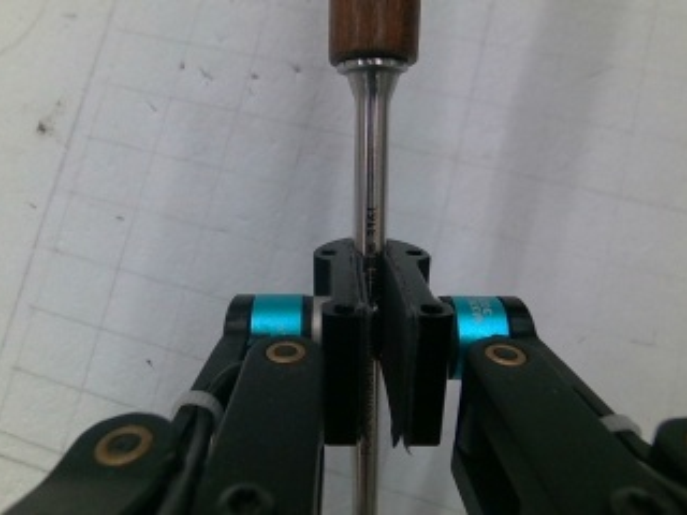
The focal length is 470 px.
Point <170, 256> has a depth from the camera of 0.14 metres.
Out of the handle seen at <374, 31> and point <488, 198>, the one further from the camera is point <488, 198>.
The distance from point <424, 222> to the handle seen at <374, 31> is 0.07 metres.
Point <7, 41> lies at roughly 0.16 metres from the camera.
Point <110, 346> lies at roughly 0.14 metres from the camera.
